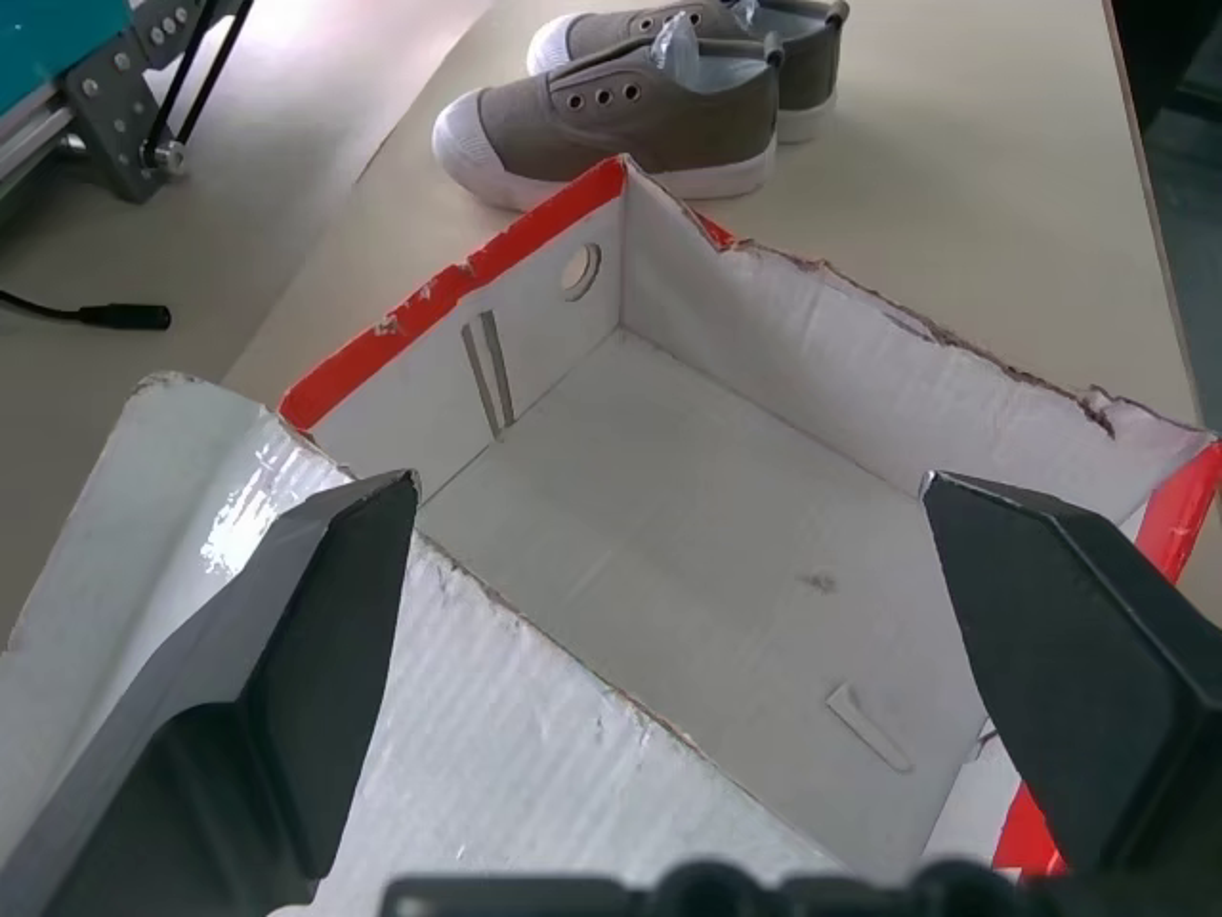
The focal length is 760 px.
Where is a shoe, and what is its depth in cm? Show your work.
Position in the image: (694, 123)
Endpoints: (433, 130), (776, 110)
Apparent size = √((776 − 433)² + (130 − 110)²) = 344 px
Actual size ≈ 16.2 cm
Depth = focal length × actual size ÷ apparent size = 760 × 16.2 ÷ 344 = 35.8 cm
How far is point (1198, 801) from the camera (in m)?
0.06
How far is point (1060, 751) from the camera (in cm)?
7.4
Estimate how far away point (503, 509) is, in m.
0.27
